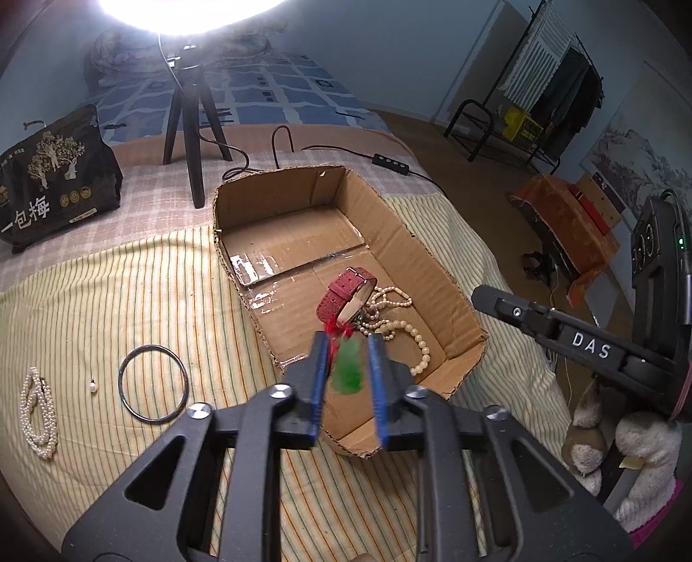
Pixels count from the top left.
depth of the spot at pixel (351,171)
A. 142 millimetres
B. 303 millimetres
B
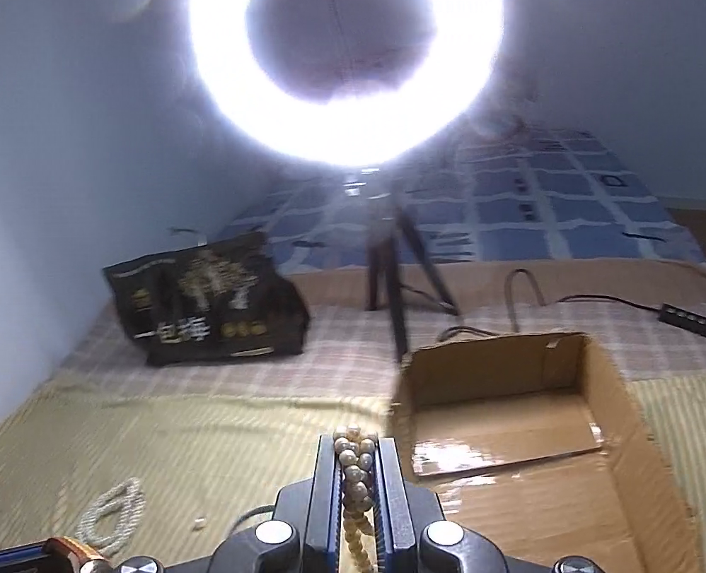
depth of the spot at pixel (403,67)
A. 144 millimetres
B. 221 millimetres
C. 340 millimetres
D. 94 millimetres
C
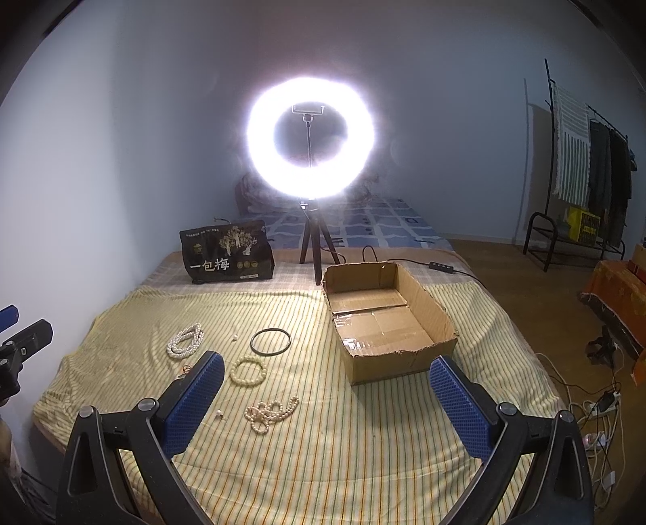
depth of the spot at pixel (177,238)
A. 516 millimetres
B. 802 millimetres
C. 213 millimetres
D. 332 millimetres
B
